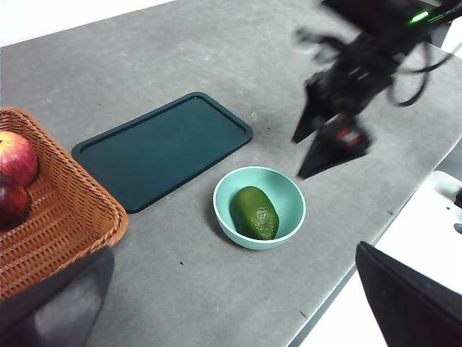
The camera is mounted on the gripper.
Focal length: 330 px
Input: If the wicker basket at pixel (x=74, y=218) were pushed directly toward the centre of the photo, which way would it move in the image, left or right?
Output: right
Input: Would pulling the wicker basket at pixel (x=74, y=218) to the left bring it closer to the centre of the photo?
Output: no
